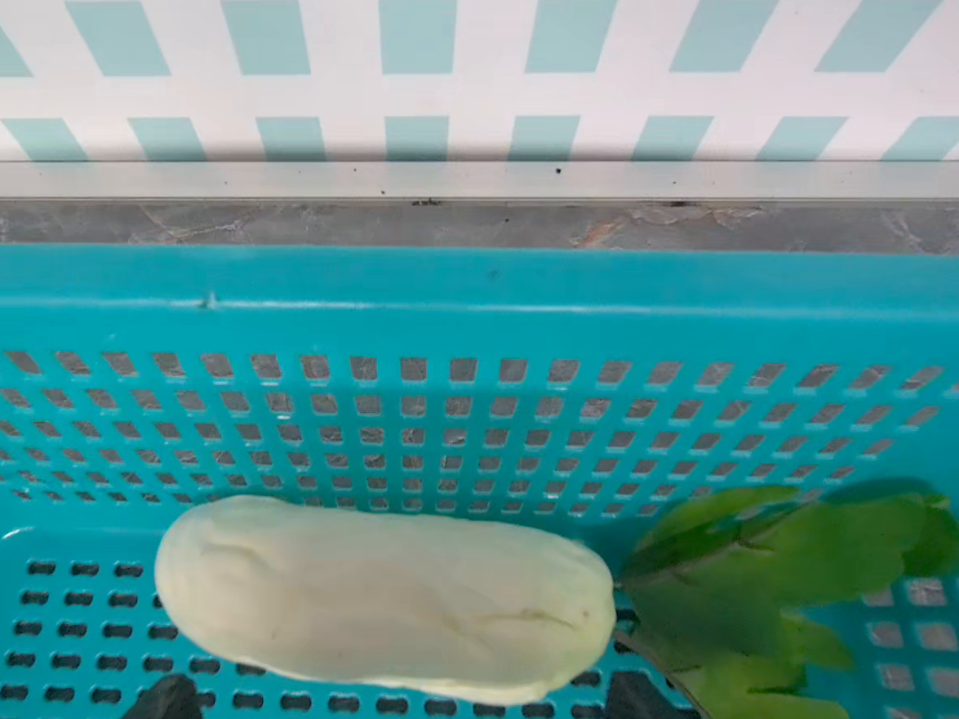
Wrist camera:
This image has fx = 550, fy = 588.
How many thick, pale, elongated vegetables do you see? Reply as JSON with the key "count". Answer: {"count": 1}
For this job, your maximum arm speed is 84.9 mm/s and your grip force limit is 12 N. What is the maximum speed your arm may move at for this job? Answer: My maximum arm speed for this job is 84.9 mm/s.
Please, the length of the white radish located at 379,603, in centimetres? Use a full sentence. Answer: At full length, the white radish located at 379,603 measures close to 12.6 centimeters.
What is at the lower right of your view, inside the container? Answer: It is a bunch of green leaves.
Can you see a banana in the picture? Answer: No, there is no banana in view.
